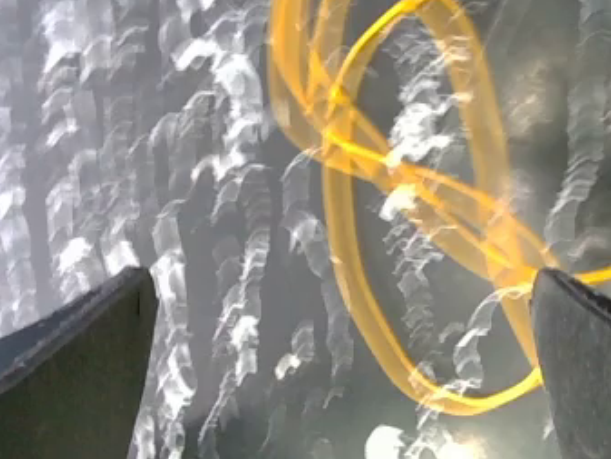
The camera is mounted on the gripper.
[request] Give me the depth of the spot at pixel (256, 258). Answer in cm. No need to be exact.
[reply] roughly 29 cm
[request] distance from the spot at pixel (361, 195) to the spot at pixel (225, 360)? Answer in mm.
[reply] roughly 132 mm
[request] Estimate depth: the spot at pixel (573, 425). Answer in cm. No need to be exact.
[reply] roughly 12 cm
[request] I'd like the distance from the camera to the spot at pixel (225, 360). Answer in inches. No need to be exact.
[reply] roughly 13 in
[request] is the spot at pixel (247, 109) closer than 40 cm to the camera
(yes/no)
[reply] yes
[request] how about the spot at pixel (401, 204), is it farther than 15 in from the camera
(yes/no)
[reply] no
